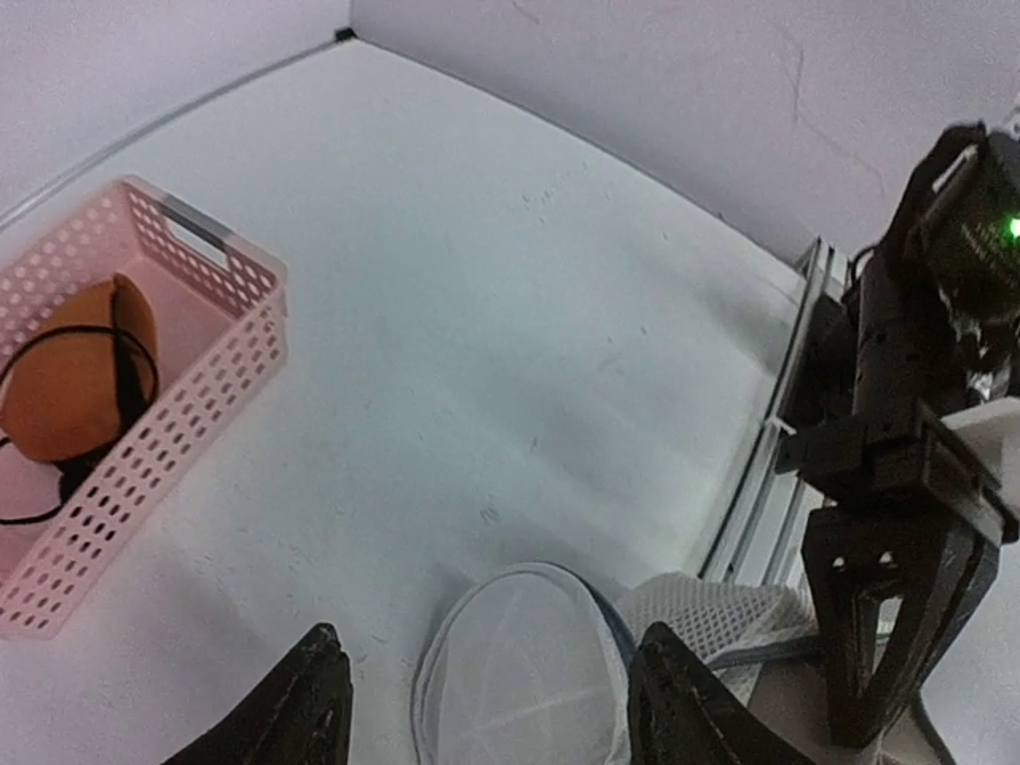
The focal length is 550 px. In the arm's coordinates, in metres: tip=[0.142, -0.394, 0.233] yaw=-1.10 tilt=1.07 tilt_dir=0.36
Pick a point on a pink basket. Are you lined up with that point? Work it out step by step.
Pink basket: at (220, 311)
Where the gripper would land if lowered vertically: (417, 690)
Gap right in the picture ≈ -0.173 m
Gap up in the picture ≈ 0.252 m
Picture right, in the arm's axes = (cos(yaw), sin(yaw)) = (cos(-1.10), sin(-1.10)) = (0.454, -0.891)
Picture up, in the arm's axes = (-sin(yaw), cos(yaw)) = (0.891, 0.454)
Move = gap right · picture right + gap up · picture up = -0.173 · (0.454, -0.891) + 0.252 · (0.891, 0.454) = (0.146, 0.269) m
New position = tip + move = (0.142, -0.394) + (0.146, 0.269) = (0.288, -0.125) m
Distance to move = √(0.146² + 0.269²) = 0.306 m
Lined up (within 0.02 m)? 0.306 ≥ 0.02, so no
